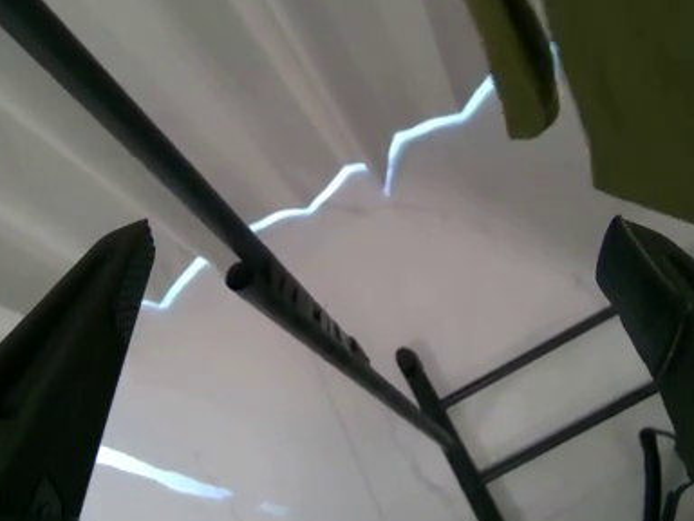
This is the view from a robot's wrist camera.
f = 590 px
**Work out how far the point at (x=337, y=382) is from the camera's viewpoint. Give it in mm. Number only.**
1167

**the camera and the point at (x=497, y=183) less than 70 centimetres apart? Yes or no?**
No.

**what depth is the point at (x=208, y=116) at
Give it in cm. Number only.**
109.4

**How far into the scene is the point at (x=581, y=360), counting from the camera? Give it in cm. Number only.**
102.6

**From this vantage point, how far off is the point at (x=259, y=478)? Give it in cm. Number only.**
113.1

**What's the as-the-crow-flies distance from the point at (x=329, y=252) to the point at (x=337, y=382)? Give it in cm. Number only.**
29.5

